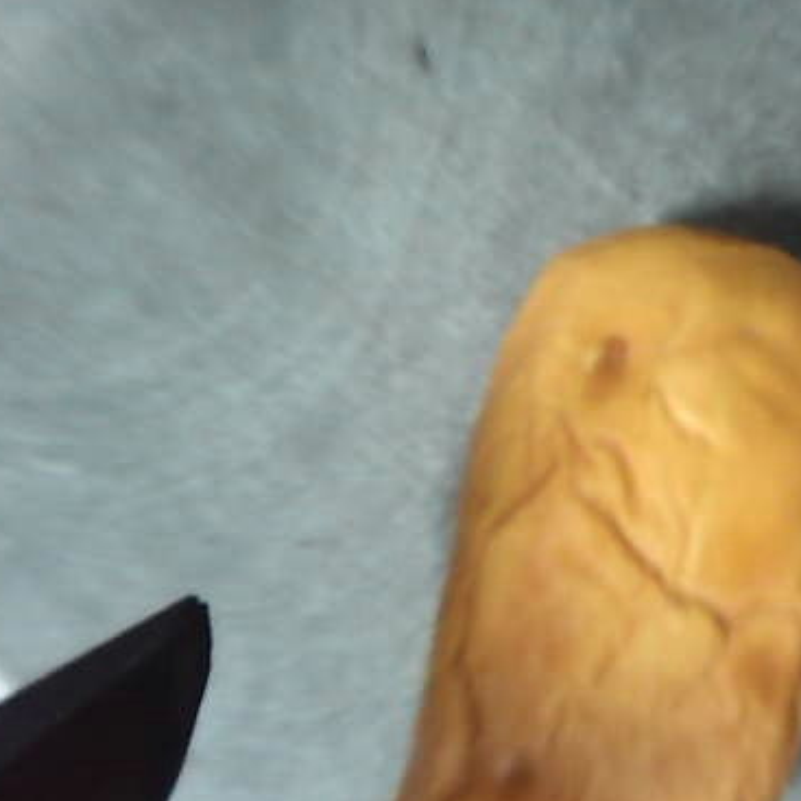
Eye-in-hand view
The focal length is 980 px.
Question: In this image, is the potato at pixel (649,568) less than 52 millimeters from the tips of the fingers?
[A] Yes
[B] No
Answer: A

